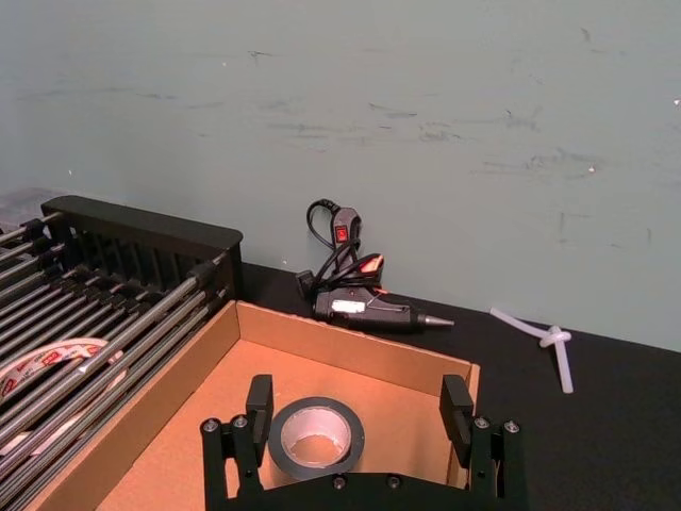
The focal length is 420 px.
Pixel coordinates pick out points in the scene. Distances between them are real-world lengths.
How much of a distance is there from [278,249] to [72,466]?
277 millimetres

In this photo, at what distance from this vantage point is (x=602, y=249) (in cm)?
33.7

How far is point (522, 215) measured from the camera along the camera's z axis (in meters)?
0.346

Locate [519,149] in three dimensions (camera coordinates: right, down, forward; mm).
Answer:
(136, -86, 321)

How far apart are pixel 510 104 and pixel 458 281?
0.536 feet

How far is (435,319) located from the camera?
375 mm

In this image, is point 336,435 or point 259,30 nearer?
point 336,435

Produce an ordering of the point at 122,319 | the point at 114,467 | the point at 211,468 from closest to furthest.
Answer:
the point at 211,468
the point at 114,467
the point at 122,319

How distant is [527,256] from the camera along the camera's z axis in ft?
1.189

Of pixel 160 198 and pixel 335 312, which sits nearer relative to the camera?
pixel 335 312

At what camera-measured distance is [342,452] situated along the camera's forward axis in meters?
0.272

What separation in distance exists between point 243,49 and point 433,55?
0.165 m

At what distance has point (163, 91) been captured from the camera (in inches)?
16.13

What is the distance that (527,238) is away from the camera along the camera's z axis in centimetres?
35.5

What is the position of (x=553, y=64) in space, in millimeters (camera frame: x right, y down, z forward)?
(145, -136, 287)

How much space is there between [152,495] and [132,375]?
0.073 m

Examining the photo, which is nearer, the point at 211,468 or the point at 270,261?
the point at 211,468

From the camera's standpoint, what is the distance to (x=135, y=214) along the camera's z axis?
38.2 cm

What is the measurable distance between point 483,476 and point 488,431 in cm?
1.6

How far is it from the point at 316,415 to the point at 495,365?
0.161 metres

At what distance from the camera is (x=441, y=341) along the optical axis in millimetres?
372

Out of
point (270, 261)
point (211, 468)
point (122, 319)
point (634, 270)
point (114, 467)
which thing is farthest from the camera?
point (270, 261)

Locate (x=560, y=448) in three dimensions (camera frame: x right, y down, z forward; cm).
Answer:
(14.7, 12.6, 28.1)
